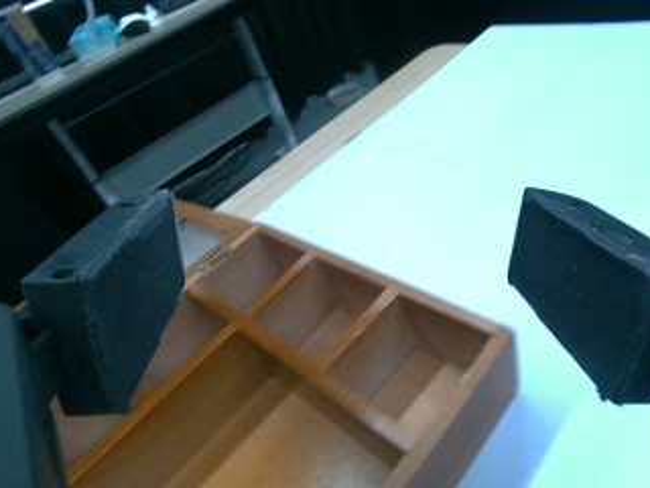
Input: Give me the depth of the tray located at (x=342, y=356).
Output: 0.217 m.
Input: Tell me the distance between the camera and the spot at (x=321, y=308).
Output: 0.286 m.
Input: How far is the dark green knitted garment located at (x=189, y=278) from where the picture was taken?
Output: I can't spot any dark green knitted garment.
